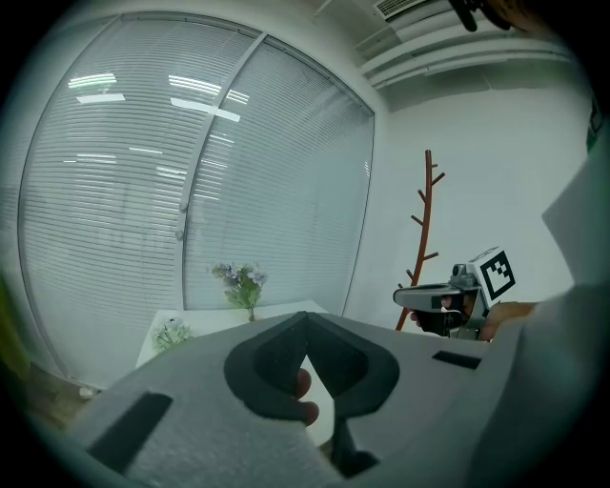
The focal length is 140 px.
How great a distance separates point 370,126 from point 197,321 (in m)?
1.810

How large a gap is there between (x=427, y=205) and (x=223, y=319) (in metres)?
1.111

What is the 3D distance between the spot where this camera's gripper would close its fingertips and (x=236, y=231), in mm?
586

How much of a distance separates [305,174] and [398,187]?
29.43 inches

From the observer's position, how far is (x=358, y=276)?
1089mm

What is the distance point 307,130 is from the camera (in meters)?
0.701

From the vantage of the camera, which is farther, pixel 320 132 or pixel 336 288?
pixel 336 288

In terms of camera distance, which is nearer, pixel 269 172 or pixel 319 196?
pixel 269 172

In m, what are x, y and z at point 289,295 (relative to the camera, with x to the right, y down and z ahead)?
(-0.095, 0.305, 0.789)

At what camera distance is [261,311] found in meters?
0.650

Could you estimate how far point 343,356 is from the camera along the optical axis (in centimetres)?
6.5

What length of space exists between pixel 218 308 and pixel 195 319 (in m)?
0.127

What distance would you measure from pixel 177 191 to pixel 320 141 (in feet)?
2.595

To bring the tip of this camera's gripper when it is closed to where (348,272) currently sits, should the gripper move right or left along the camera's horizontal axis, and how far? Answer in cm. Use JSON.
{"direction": "right", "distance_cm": 32.0}

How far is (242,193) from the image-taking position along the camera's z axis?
58.4 centimetres

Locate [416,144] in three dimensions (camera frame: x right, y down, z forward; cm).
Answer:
(91.1, -81.5, 87.6)

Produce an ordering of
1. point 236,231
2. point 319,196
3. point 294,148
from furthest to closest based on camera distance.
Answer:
1. point 319,196
2. point 294,148
3. point 236,231

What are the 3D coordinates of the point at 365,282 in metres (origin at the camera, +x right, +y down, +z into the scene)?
(0.466, 0.313, 1.055)

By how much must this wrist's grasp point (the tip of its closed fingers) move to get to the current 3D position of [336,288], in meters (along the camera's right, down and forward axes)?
(0.221, 0.285, 0.911)

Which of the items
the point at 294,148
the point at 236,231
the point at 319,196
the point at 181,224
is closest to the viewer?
the point at 181,224

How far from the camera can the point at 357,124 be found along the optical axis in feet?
3.075

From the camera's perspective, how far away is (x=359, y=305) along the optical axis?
1.064m

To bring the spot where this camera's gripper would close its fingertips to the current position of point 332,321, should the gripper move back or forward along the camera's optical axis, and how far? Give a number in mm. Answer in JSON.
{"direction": "back", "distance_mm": 24}

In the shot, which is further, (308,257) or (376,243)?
(376,243)

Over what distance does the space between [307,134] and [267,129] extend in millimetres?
240

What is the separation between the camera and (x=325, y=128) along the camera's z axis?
769 millimetres

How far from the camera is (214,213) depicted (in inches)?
20.98
